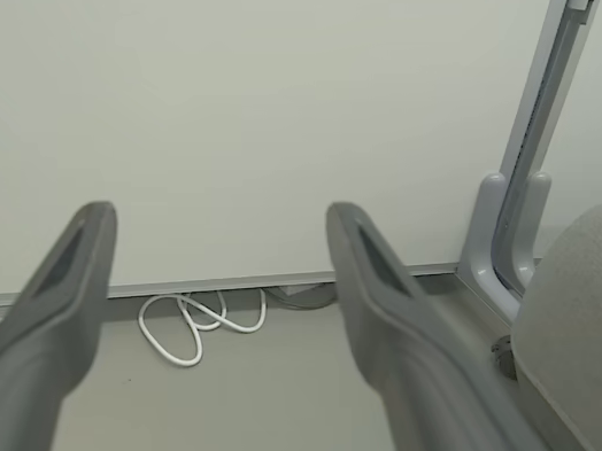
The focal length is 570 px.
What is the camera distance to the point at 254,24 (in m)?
0.646

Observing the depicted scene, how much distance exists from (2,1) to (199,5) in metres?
0.214

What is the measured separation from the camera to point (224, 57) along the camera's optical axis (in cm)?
65.6

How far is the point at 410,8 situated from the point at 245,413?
550mm

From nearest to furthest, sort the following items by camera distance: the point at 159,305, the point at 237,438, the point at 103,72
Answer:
the point at 103,72
the point at 237,438
the point at 159,305

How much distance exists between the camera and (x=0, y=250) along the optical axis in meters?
0.701

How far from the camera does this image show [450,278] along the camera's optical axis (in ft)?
3.428

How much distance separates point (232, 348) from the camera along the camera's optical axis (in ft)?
2.688

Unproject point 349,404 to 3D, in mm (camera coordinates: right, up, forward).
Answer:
(63, -234, 762)

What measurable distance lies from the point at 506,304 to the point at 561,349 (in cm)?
24.5

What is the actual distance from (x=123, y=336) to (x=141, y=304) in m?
0.072

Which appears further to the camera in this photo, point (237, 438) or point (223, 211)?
point (223, 211)

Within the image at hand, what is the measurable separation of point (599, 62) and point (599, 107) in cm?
7.3

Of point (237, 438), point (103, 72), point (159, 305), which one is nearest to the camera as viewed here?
point (103, 72)

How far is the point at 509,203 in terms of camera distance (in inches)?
36.14

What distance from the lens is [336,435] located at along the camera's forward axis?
28.25 inches

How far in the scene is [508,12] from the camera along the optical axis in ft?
2.409

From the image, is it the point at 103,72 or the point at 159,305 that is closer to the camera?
the point at 103,72

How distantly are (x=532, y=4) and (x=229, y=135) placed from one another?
1.418 ft

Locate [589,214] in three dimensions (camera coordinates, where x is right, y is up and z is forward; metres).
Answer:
(0.312, 0.014, 0.637)

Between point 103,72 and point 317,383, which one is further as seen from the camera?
point 317,383

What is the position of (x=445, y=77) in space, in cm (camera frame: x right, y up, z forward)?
(19.3, 19.9, 75.8)

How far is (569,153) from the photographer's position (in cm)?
89.2
